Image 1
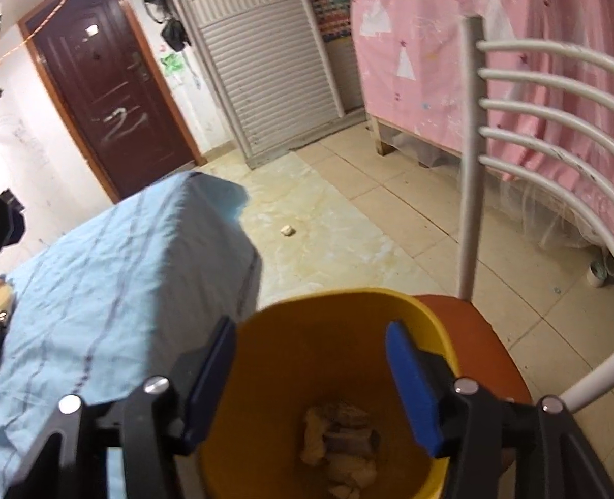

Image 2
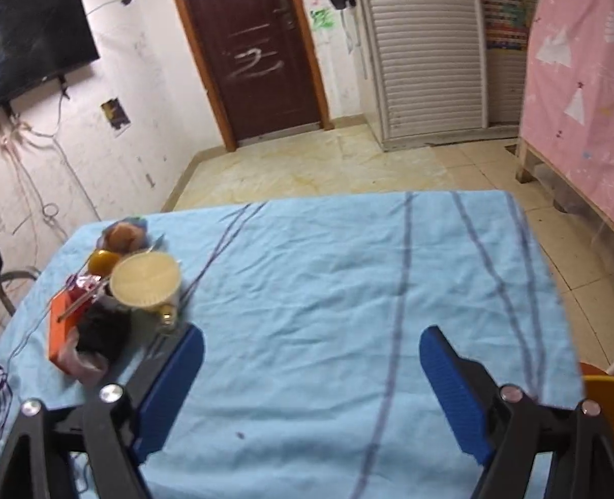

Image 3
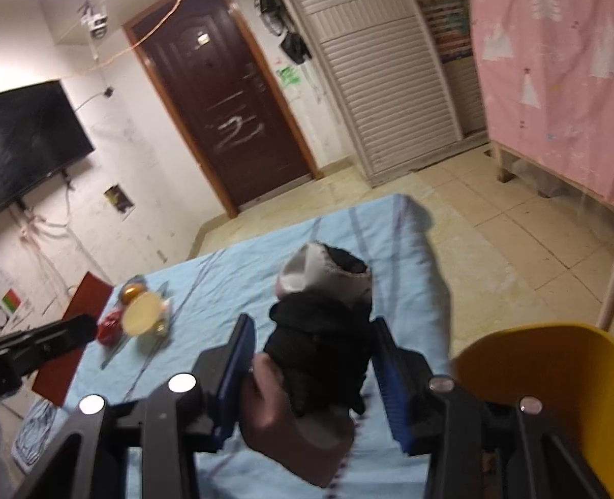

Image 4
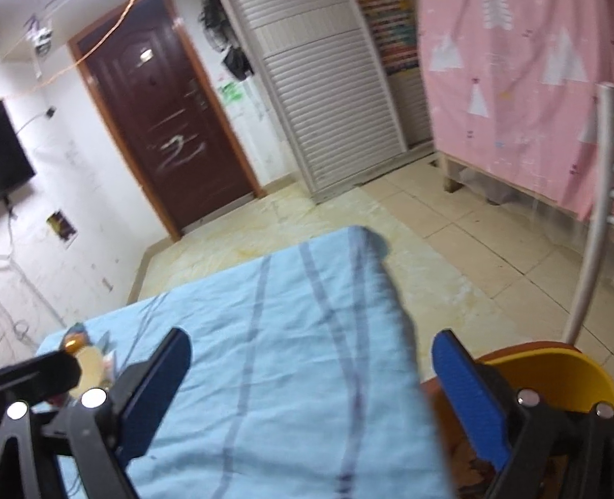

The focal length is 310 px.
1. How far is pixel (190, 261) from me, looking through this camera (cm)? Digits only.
216.5
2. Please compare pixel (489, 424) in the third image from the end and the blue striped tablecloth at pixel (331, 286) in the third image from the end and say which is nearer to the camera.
pixel (489, 424) in the third image from the end
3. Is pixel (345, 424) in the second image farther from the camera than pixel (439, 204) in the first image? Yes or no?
No
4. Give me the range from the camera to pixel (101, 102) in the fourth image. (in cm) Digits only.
186.9
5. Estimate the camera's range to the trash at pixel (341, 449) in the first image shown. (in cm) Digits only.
32.7
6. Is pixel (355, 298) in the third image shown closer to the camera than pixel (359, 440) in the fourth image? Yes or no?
Yes
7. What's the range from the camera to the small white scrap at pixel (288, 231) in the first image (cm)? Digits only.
146.3
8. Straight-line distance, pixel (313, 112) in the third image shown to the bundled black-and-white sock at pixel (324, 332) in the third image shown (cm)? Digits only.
255.1
